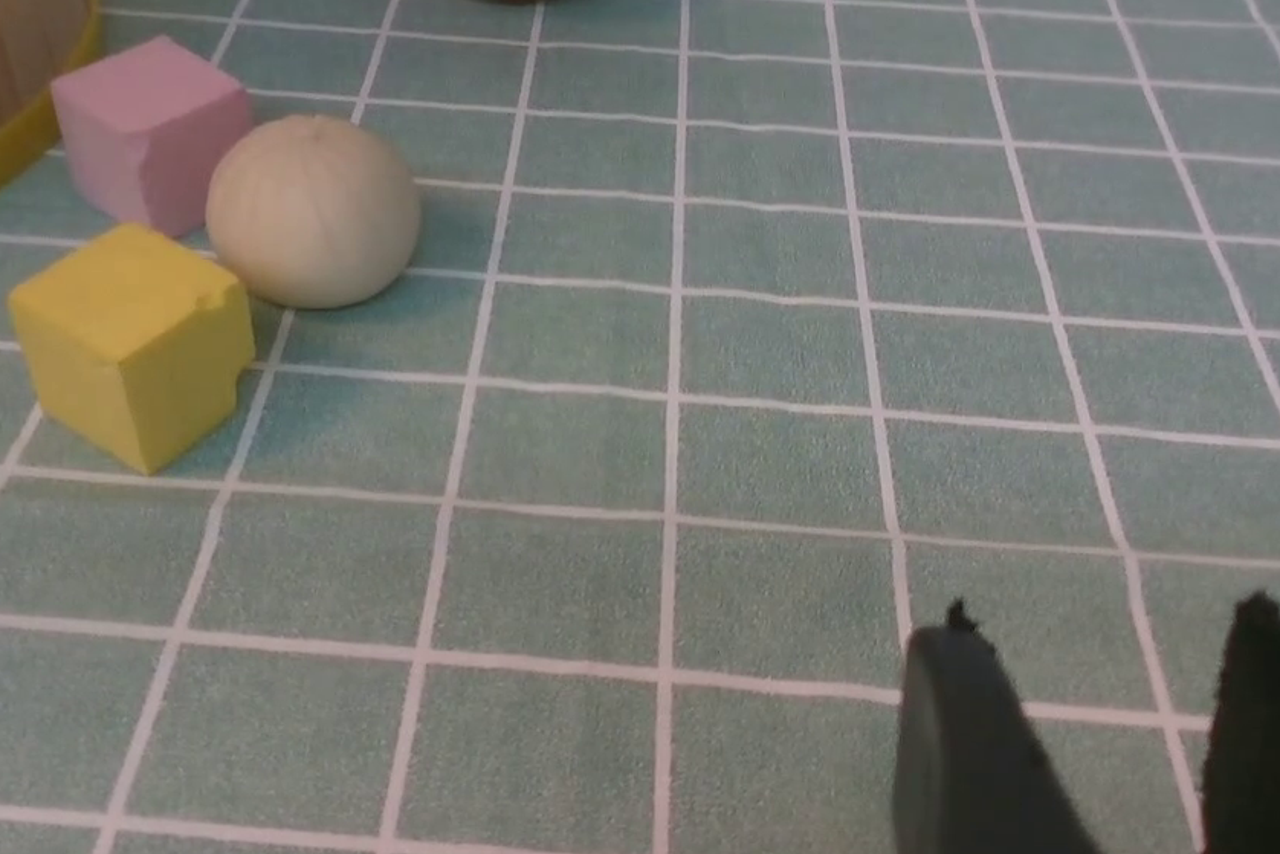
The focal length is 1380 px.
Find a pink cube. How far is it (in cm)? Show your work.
Location: (153, 112)
Endpoints: (99, 209), (182, 47)
Apparent span = √((182 - 99)² + (209 - 47)²) = 182 px
True span ≈ 4.9 cm
Depth = focal length · true span / apparent span = 1380 · 4.9 / 182 = 37.2 cm
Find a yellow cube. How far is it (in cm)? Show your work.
Location: (133, 313)
Endpoints: (82, 248), (198, 440)
Apparent span = √((198 - 82)² + (440 - 248)²) = 224 px
True span ≈ 4.9 cm
Depth = focal length · true span / apparent span = 1380 · 4.9 / 224 = 30.2 cm
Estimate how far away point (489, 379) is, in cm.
33.4
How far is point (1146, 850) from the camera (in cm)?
24.9
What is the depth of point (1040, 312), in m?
0.36
